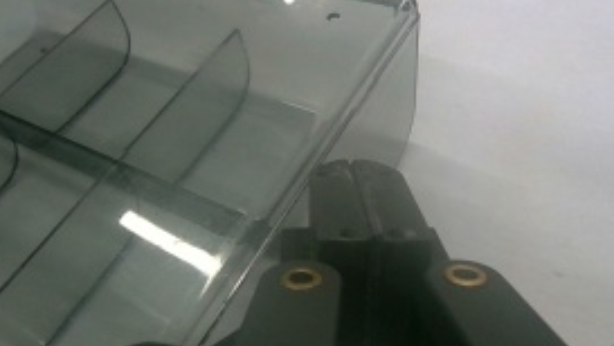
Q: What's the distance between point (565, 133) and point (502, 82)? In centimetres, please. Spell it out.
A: three centimetres
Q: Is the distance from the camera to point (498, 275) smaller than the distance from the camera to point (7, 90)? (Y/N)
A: Y
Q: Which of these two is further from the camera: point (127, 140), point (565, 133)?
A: point (127, 140)
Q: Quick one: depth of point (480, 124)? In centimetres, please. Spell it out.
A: sixteen centimetres
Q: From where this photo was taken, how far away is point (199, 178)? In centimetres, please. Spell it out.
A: sixteen centimetres
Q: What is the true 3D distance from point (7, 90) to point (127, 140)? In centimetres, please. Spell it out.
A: seven centimetres
